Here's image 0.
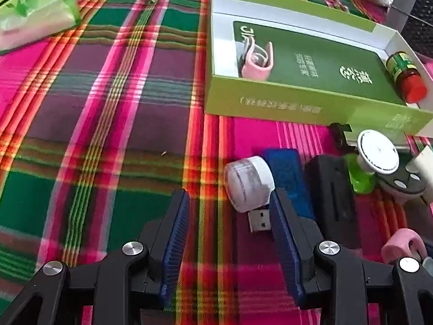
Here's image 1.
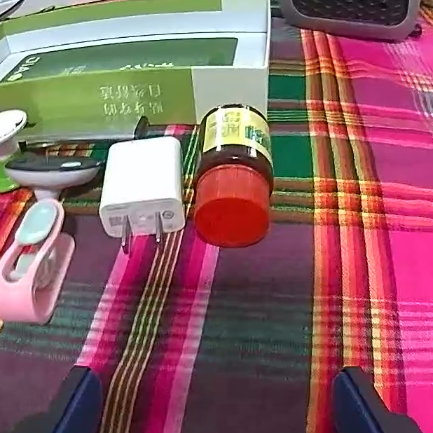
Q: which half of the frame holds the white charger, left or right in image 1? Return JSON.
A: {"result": "left"}
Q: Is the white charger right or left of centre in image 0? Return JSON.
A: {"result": "right"}
